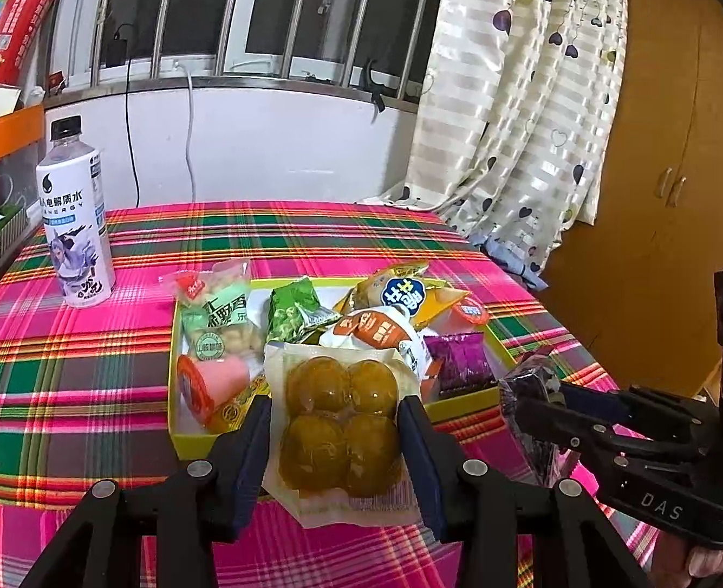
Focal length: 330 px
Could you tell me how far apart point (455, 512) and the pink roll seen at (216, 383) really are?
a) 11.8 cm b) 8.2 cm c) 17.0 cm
c
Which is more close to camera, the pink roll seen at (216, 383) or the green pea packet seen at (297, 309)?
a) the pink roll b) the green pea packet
a
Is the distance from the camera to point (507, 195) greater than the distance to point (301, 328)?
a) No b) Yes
b
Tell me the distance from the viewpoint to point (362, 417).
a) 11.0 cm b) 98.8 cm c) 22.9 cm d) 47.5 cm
a
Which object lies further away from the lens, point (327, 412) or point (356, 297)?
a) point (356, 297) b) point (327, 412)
a
